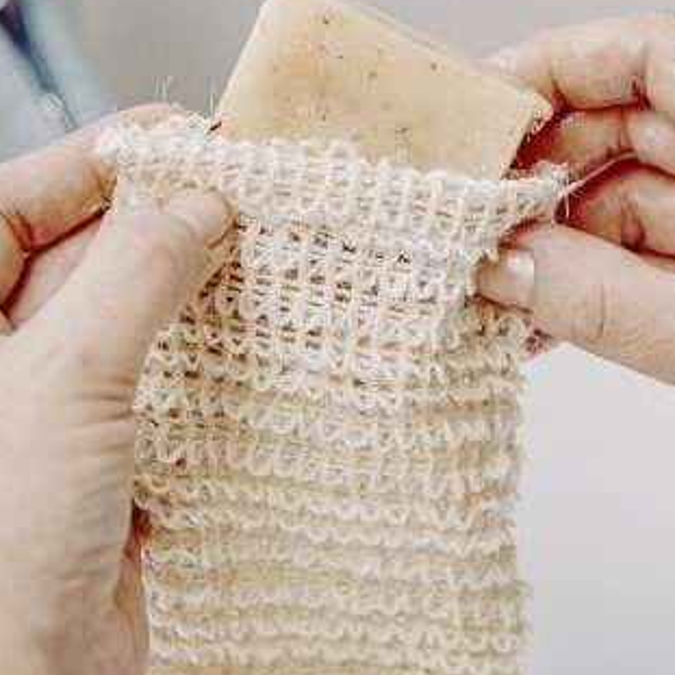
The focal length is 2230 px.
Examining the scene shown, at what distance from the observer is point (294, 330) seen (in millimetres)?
576

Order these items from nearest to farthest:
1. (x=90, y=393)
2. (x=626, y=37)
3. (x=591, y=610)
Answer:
(x=90, y=393), (x=626, y=37), (x=591, y=610)

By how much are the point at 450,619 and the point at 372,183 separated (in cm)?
13

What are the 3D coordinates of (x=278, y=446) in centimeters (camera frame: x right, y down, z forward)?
(-2, 3, 59)

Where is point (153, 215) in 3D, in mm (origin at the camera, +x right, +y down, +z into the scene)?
(-44, -29, 540)

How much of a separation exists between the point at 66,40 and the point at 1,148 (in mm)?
39

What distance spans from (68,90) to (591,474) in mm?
253

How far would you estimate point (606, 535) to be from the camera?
0.82 meters

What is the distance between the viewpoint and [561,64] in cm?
63

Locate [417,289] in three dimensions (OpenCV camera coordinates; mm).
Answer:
(20, -12, 564)

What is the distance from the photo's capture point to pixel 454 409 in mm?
588

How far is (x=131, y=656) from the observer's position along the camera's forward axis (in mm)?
584

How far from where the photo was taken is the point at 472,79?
0.56 meters

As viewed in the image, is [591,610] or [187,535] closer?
[187,535]

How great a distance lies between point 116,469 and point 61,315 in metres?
0.04

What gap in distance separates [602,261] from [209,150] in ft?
0.35

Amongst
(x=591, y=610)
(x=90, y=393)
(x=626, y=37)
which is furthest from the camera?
(x=591, y=610)

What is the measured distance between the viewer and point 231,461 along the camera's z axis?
592mm

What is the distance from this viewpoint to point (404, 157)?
569mm

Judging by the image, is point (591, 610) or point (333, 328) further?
point (591, 610)

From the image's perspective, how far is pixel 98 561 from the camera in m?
0.53

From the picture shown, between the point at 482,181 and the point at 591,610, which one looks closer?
the point at 482,181

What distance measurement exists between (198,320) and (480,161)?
0.27 ft
